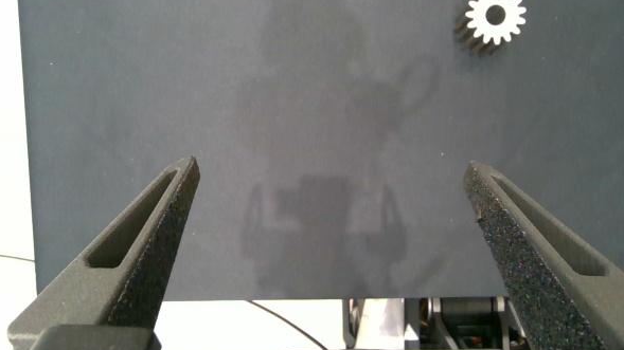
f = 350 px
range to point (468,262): 28.1 cm.
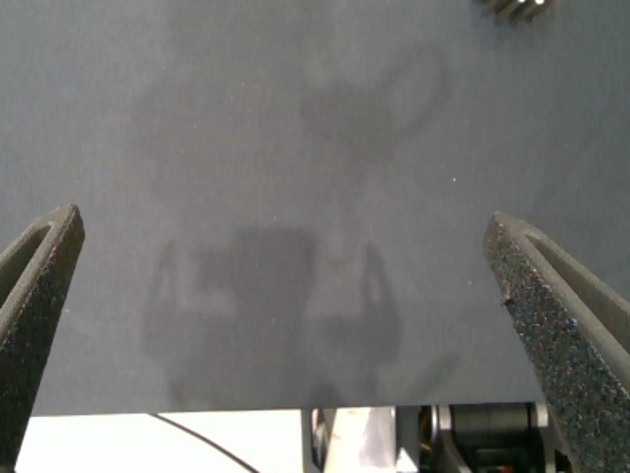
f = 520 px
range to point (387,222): 27.8 cm.
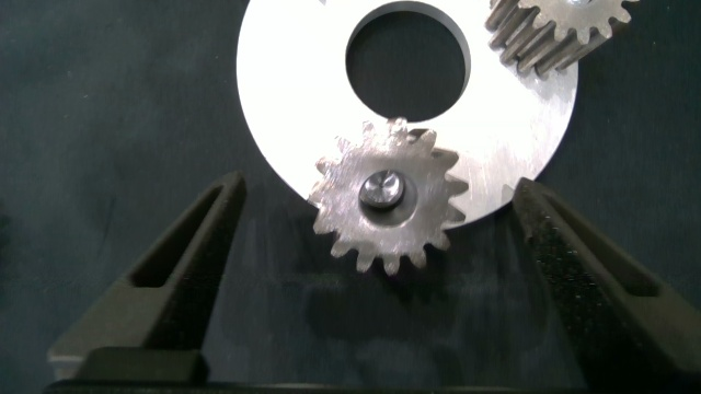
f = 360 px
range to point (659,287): 7.8 cm.
